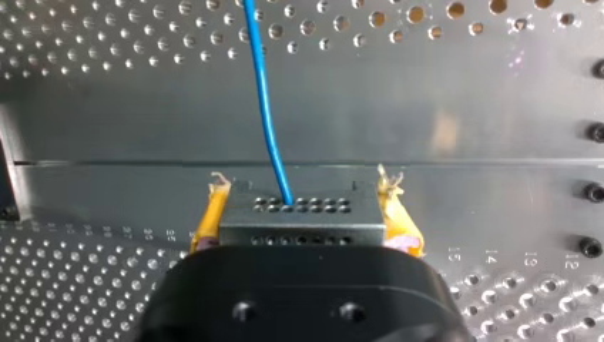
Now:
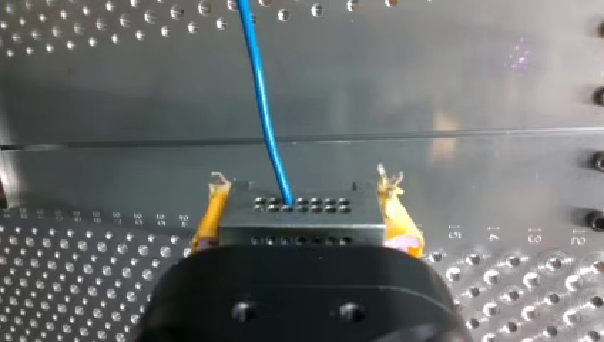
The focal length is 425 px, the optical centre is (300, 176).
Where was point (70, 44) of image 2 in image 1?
[84, 67]
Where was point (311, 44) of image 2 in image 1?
[318, 74]
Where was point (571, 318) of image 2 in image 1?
[565, 337]
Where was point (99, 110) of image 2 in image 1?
[111, 130]
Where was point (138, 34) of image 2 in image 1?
[152, 60]
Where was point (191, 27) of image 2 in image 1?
[203, 56]
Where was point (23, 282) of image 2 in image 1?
[33, 292]
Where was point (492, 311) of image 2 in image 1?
[489, 328]
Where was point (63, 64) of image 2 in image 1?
[77, 85]
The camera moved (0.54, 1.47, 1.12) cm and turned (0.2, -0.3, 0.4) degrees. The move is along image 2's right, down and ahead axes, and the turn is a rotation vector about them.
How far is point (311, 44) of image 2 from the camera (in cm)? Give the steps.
In image 1: (318, 74)
Lens distortion: small
With the camera's turn undone = (318, 74) rotated by (-0.2, 0.3, -0.4) degrees = (320, 75)
Shift in y = 75 - 44 = 31 px
Pixels from centre = 75 - 176 = -101 px
Depth = (focal length * move down - pixels from centre * move ahead) / shift = (425 * 1.47 - (-101) * 1.12) / 31 = (624.75 - (-113.12)) / 31 = 737.87 / 31 = 23.8 cm
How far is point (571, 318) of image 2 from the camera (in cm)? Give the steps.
In image 1: (565, 337)
Lens distortion: small
With the camera's turn undone = (565, 337) rotated by (-0.2, 0.3, -0.4) degrees = (570, 337)
Shift in y = 337 - 318 = 19 px
Pixels from centre = 337 - 176 = 161 px
Depth = (focal length * move down - pixels from centre * move ahead) / shift = (425 * 1.47 - 161 * 1.12) / 19 = (624.75 - 180.32) / 19 = 444.43 / 19 = 23.4 cm
